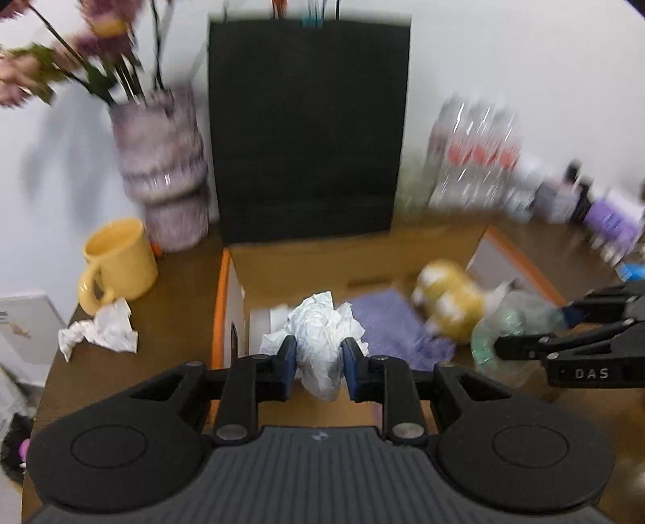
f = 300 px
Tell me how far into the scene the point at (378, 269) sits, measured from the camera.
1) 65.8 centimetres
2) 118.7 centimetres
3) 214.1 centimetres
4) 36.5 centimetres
4)
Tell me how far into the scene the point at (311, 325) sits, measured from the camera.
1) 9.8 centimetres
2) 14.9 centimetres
2)
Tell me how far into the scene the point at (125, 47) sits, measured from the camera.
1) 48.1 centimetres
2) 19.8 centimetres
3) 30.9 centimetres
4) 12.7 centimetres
2)
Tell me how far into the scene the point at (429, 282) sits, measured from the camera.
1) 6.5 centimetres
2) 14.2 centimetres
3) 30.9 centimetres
3)
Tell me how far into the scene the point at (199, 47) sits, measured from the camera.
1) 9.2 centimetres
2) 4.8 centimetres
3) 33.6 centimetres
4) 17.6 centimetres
3)
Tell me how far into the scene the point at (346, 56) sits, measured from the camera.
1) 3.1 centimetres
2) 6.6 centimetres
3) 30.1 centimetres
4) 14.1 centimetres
3)
